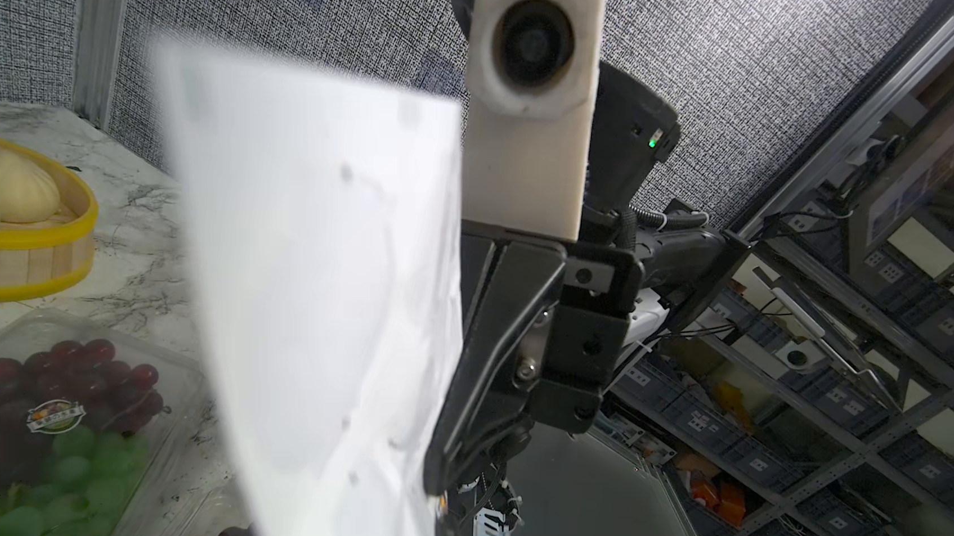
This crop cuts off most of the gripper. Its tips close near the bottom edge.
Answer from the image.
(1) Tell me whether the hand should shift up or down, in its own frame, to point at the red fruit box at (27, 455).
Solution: down
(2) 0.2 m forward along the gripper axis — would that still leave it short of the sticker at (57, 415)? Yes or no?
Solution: no
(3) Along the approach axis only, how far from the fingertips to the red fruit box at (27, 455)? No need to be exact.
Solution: 0.09 m
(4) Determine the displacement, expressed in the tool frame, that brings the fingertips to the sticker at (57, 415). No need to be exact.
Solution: left by 0.22 m, down by 0.06 m, forward by 0.11 m
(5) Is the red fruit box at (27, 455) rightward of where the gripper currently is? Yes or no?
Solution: no
